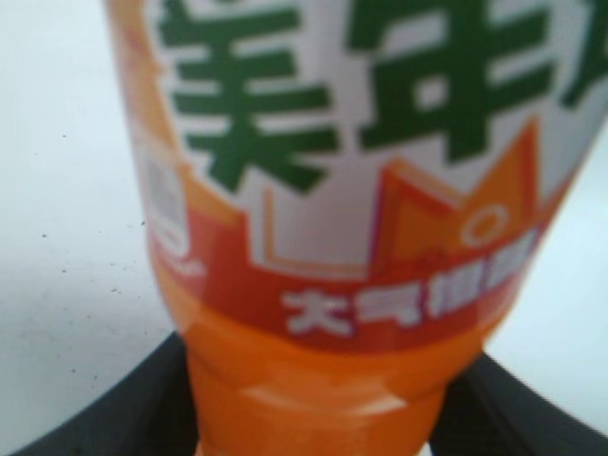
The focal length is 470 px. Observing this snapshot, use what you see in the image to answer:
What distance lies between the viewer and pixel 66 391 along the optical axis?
17.0cm

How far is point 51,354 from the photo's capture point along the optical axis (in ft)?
0.587

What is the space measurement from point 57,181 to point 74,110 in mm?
41

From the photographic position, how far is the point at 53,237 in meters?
0.211

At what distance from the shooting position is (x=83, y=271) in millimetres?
201

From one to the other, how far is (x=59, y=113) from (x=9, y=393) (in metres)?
0.139

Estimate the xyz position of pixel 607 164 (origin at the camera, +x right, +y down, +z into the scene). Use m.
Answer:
(0.141, -0.022, 0.220)

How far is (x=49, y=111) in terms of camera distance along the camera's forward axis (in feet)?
0.796

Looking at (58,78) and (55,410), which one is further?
(58,78)

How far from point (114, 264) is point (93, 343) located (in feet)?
0.115

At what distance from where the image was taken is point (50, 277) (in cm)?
19.9

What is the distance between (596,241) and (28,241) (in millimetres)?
258

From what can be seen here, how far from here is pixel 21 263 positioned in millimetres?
203

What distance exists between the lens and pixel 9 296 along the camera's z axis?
0.635 ft

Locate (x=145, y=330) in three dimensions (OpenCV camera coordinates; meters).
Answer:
(-0.063, 0.047, 0.186)

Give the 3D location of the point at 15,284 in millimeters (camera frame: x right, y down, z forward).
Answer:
(-120, 30, 197)

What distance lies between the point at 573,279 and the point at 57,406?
0.713 feet

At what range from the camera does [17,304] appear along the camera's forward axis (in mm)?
192
